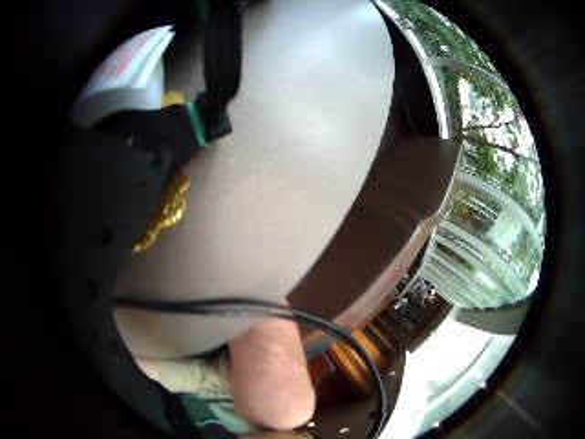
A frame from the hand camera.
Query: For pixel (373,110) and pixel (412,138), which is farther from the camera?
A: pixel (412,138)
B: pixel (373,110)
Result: A
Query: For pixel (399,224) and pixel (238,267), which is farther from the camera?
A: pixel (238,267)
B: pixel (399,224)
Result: B
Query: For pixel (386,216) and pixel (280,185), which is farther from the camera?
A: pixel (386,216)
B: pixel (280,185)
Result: A
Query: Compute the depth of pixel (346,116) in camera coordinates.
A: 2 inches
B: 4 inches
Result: A
